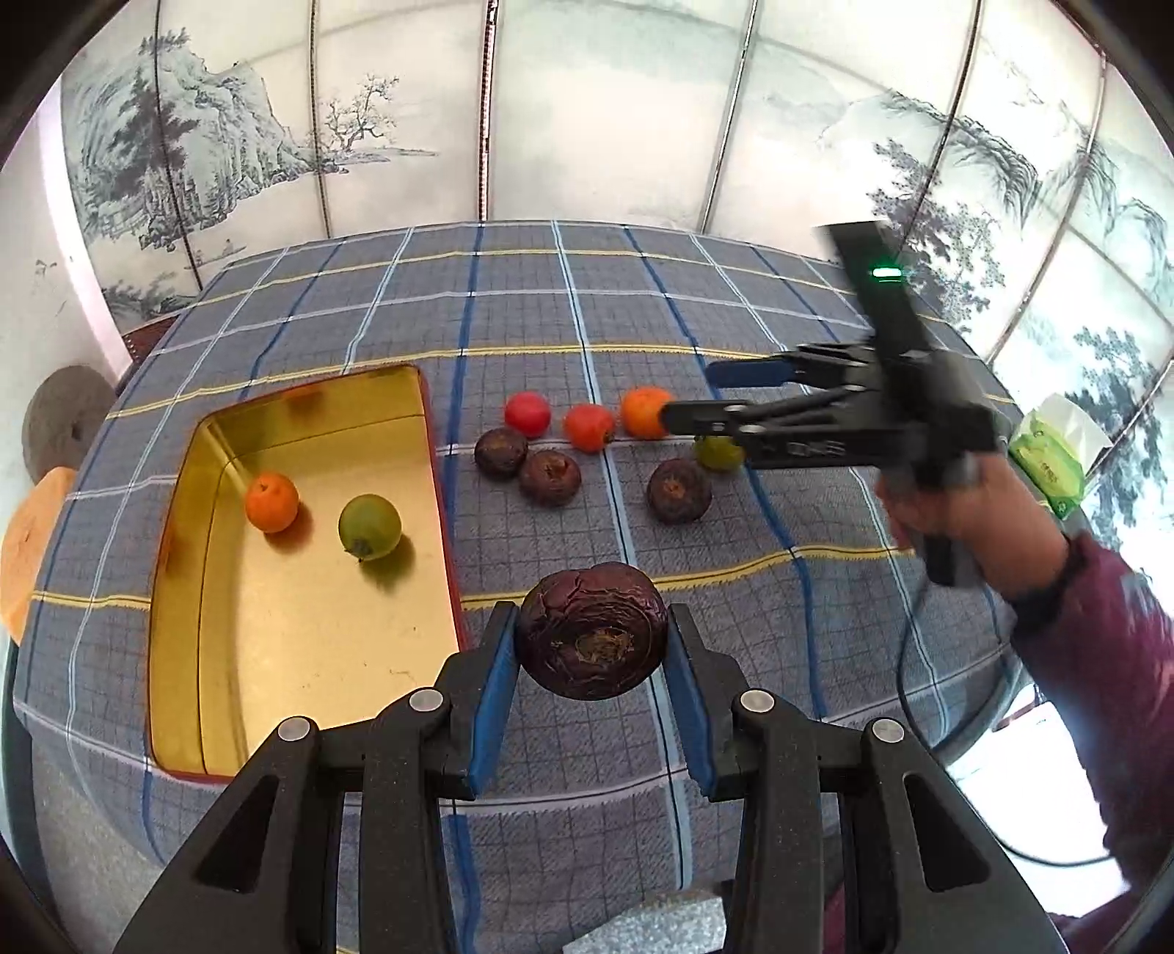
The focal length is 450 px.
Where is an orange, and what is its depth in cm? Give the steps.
Position in the image: (643, 413)
Edge pixels: (641, 438), (648, 386)
Size in pixels = sqrt((648 - 641)^2 + (438 - 386)^2) = 52 px
Physical size ≈ 3.7 cm
Depth = focal length * physical size / size in pixels = 450 * 3.7 / 52 = 32.0 cm
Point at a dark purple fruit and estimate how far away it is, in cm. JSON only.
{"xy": [591, 632], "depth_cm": 10.3}
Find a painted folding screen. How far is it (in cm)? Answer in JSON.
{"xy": [588, 111], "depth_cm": 64.7}
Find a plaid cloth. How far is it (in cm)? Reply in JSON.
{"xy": [661, 309], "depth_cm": 43.5}
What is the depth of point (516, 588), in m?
0.242
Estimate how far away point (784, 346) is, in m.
0.426
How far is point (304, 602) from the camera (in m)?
0.217
